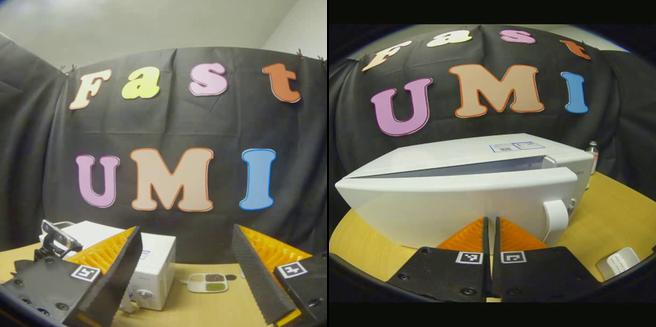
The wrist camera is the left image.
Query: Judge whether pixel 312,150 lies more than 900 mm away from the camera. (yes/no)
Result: No.
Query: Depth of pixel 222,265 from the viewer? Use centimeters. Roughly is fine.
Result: ~64 cm.
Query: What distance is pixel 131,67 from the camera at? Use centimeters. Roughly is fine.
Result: ~90 cm.
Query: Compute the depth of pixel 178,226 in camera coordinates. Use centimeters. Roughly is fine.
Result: ~72 cm.
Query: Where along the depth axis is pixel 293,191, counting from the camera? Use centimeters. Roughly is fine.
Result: ~60 cm.
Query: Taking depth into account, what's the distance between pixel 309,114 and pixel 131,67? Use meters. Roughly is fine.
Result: ~1.03 m.
